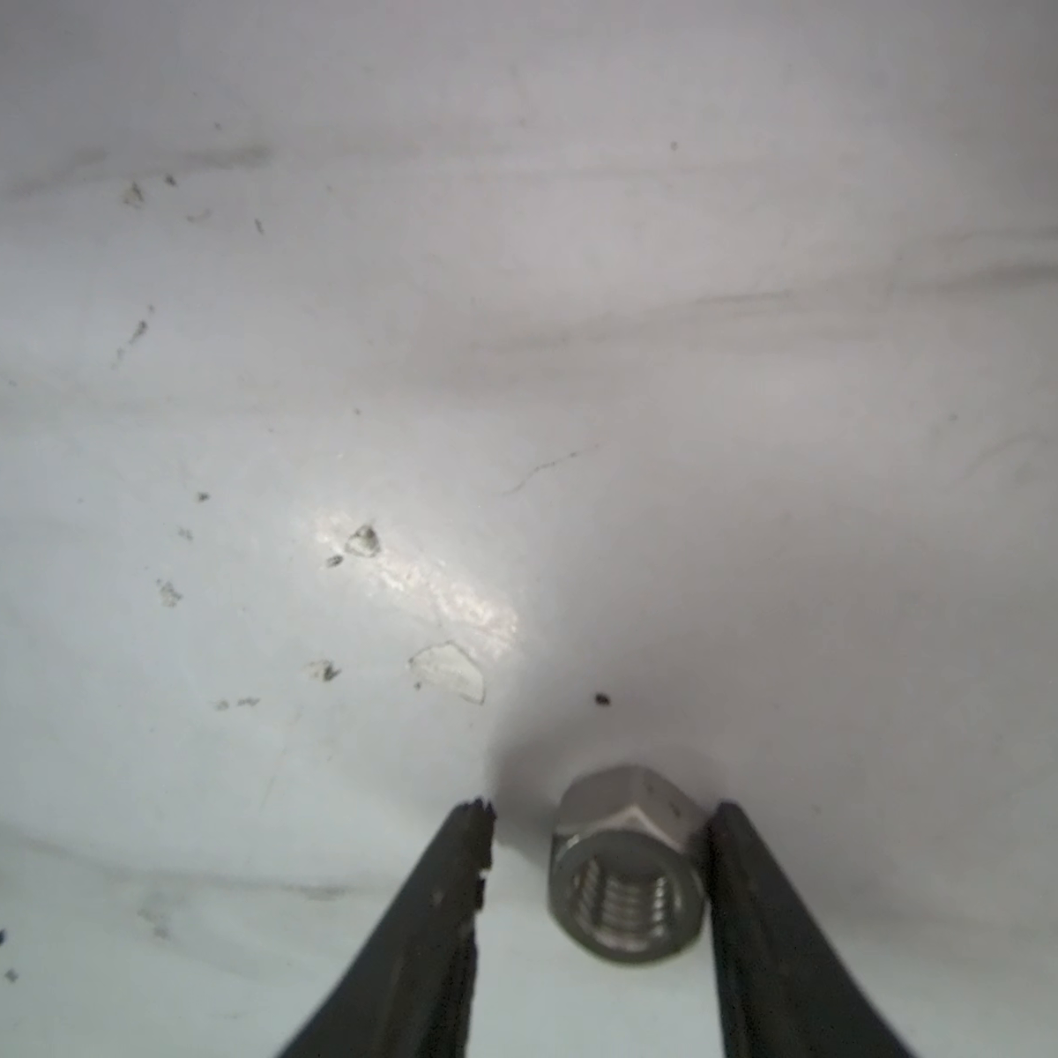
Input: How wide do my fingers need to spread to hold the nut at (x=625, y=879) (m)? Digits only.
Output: 0.023
